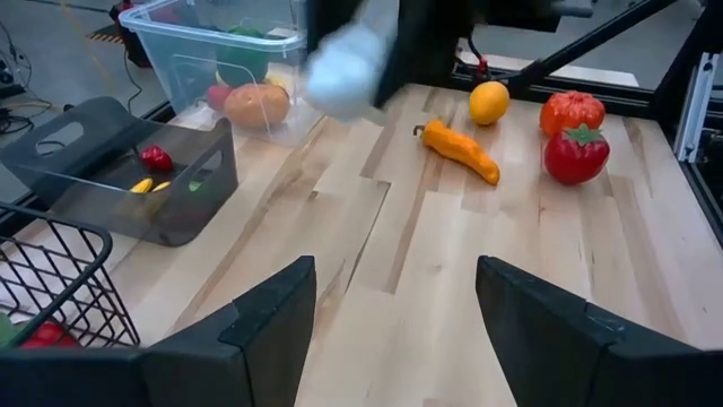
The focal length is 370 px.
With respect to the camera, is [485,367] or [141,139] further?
[141,139]

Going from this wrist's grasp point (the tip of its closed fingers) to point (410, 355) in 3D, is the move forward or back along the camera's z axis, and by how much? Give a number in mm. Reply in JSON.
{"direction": "forward", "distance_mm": 190}

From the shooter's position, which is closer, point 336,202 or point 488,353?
point 488,353

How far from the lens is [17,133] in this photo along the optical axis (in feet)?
6.696

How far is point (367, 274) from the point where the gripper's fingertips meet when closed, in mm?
251

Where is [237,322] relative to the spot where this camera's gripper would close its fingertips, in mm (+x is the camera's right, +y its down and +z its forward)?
(-33, 2, -43)

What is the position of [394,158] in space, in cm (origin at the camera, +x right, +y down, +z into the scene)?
(4.0, -6.4, 49.2)

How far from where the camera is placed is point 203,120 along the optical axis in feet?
1.781

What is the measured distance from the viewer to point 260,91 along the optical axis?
45.9 centimetres

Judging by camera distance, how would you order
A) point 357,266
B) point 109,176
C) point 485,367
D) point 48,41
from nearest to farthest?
point 485,367 → point 357,266 → point 109,176 → point 48,41

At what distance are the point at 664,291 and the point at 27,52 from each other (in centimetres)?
402.2

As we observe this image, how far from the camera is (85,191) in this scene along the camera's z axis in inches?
13.39

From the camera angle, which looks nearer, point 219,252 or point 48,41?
point 219,252

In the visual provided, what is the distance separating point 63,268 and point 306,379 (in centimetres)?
27.1

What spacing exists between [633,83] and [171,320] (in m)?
0.804

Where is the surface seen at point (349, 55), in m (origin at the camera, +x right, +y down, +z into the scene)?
(-0.009, -0.088, 0.213)

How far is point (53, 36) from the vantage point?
3039mm

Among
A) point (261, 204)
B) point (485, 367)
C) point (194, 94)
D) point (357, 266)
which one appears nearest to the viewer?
point (485, 367)

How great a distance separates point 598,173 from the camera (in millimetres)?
436

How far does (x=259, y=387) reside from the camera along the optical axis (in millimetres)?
65

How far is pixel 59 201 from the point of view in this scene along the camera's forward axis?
14.77 inches

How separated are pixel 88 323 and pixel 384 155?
1.200ft

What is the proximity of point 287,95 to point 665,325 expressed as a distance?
0.464 m

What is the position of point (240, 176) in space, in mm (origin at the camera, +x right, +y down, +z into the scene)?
(-157, -38, 460)

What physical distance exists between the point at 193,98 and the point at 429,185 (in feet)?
1.156

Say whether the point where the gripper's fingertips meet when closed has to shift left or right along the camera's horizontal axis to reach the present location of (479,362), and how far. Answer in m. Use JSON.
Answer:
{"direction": "right", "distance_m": 0.083}

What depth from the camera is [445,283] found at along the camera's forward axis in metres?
0.350
